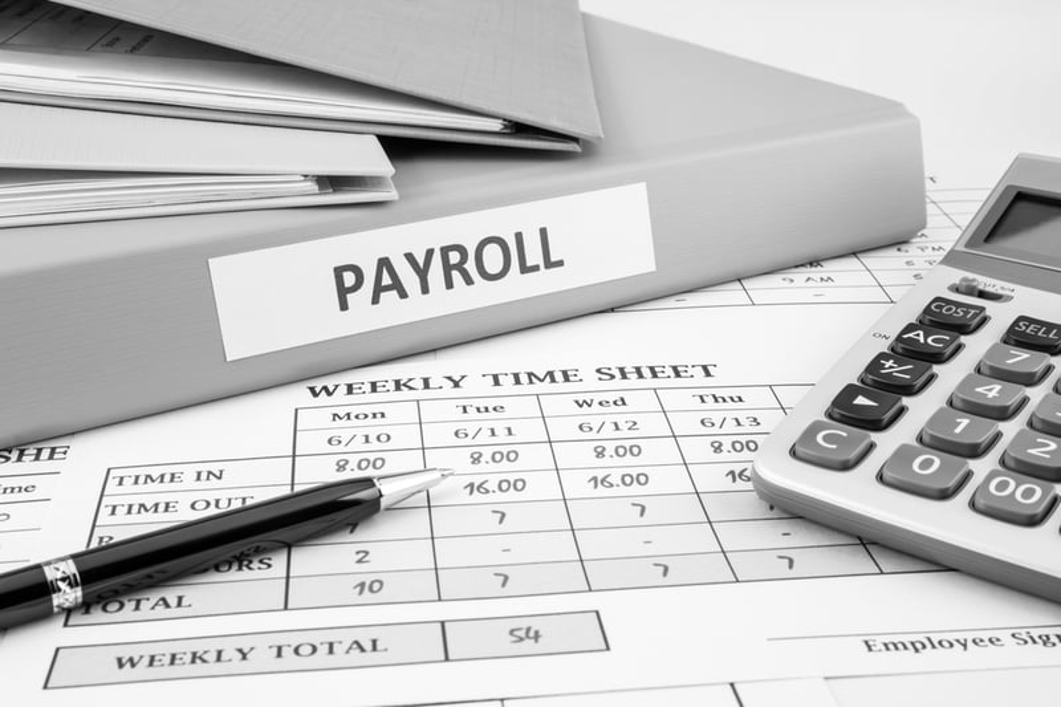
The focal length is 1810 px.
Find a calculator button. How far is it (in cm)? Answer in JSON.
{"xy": [925, 472], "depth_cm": 30.0}
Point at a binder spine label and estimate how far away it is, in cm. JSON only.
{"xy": [429, 269], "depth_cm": 36.0}
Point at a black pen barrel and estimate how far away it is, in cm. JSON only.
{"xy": [222, 536], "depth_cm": 29.8}
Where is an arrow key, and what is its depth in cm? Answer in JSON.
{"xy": [865, 407], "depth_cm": 31.6}
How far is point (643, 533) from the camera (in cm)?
30.9
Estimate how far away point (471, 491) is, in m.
0.321
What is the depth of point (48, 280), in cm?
32.7
